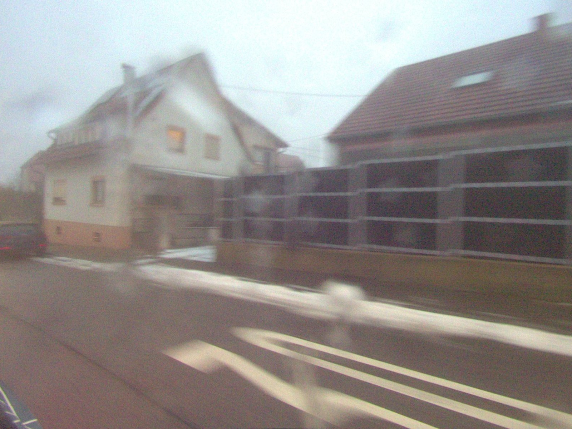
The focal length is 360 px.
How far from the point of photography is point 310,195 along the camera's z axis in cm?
839

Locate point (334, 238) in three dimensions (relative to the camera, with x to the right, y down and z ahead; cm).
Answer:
(110, 52, 803)

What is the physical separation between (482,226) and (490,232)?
0.18 meters

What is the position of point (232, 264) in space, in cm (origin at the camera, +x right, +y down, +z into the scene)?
(-150, 136, 996)

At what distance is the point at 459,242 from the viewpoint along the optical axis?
20.7 feet

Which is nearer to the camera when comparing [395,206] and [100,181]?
[395,206]

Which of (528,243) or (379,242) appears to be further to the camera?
(379,242)

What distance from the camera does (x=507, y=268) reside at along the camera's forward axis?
577 cm

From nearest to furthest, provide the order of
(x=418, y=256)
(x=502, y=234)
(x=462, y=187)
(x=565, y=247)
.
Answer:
1. (x=565, y=247)
2. (x=502, y=234)
3. (x=462, y=187)
4. (x=418, y=256)

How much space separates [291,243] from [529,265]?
489 centimetres

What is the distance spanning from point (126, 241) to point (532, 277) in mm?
15232

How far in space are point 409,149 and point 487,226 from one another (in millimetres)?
7971

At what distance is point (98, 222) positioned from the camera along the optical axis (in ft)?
56.1

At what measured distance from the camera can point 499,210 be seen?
19.5 ft

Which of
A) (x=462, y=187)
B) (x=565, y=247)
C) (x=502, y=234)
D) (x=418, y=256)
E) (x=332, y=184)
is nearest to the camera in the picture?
(x=565, y=247)

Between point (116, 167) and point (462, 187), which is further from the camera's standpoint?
point (116, 167)

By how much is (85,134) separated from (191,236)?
9.04 meters

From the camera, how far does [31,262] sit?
12.9m

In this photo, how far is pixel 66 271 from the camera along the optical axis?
10469 millimetres

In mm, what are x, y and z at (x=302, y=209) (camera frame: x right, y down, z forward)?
(403, -111, 8670)

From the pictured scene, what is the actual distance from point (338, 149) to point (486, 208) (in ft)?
28.4

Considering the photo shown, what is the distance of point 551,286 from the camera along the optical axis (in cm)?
535

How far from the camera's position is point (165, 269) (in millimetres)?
9176
